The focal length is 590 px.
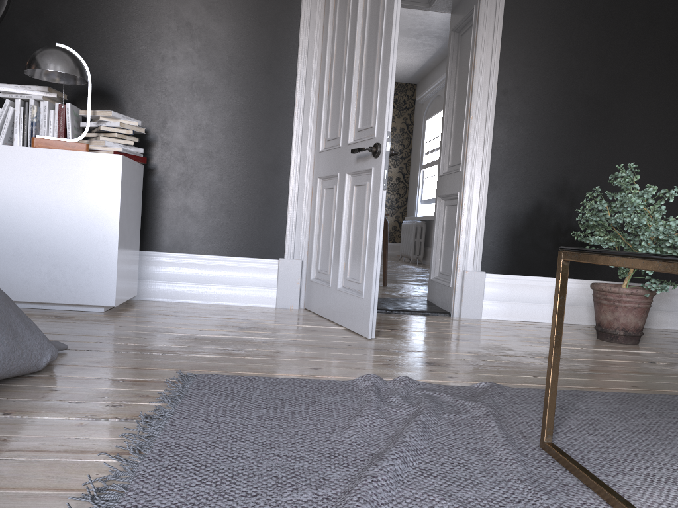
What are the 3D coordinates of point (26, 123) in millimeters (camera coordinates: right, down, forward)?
(-1820, -831, 3423)

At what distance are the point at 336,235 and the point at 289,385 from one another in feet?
5.27

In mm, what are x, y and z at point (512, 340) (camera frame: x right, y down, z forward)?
(998, 430, 3383)

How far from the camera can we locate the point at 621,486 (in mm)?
1400

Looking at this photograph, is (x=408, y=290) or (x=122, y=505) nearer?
(x=122, y=505)

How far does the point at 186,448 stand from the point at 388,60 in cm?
224

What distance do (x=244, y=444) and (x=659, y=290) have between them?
2.77 meters

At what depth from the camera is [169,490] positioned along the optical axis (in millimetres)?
1212

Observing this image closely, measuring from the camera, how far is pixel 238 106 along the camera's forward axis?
3.91m

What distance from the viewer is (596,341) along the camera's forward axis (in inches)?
140

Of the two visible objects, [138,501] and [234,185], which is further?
[234,185]

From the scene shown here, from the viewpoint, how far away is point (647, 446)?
5.57 ft

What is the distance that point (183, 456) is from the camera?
1391mm

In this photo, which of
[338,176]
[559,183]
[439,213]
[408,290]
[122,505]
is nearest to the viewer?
[122,505]

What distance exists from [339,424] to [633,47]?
12.6 feet

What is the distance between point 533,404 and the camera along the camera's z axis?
80.8 inches

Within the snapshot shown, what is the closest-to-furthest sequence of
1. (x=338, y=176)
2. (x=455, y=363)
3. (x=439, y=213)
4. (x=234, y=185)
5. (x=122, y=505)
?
(x=122, y=505)
(x=455, y=363)
(x=338, y=176)
(x=234, y=185)
(x=439, y=213)

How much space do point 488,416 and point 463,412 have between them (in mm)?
95

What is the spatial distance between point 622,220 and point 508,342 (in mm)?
968

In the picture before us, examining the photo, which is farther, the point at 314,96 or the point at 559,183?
the point at 559,183

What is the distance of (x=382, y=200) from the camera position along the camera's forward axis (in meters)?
3.04

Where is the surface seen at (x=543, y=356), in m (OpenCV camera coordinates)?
(1.03, 0.46, 2.96)

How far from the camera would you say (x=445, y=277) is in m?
4.55
